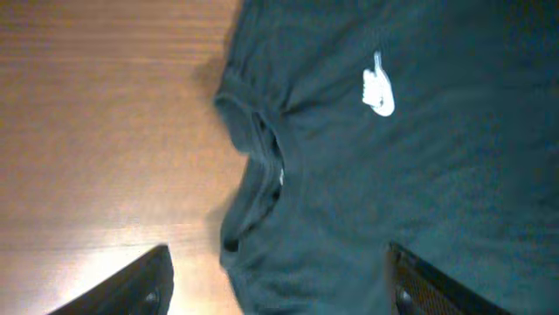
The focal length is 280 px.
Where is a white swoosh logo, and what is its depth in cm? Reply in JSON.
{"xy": [378, 85], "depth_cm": 24.6}
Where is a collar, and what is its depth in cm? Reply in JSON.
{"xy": [258, 166], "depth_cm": 25.5}
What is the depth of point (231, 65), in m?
0.238
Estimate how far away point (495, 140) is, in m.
0.259
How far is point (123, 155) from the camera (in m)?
0.250
